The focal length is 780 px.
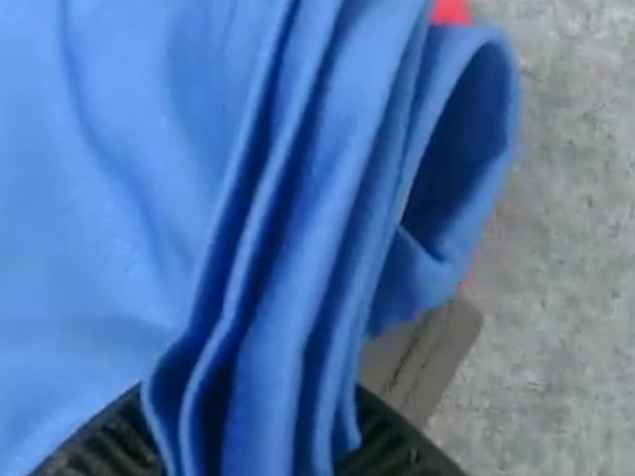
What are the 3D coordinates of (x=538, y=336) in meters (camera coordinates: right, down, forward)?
(0.068, 0.030, 0.242)

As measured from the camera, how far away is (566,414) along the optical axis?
0.243 metres

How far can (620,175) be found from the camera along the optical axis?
9.55 inches

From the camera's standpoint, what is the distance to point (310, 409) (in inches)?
4.09

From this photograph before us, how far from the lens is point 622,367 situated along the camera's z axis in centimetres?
24.4

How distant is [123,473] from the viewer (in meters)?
0.099

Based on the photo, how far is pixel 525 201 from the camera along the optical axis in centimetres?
24.1

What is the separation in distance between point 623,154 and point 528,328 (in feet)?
0.195

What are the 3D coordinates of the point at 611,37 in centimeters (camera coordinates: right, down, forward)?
(8.8, -6.0, 24.1)

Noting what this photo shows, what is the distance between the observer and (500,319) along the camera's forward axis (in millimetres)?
241

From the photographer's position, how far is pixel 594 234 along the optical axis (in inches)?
9.55

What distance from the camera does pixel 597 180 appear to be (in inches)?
9.54

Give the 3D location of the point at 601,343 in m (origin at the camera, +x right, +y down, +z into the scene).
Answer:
(0.087, 0.033, 0.243)

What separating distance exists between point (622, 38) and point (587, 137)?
0.031 meters
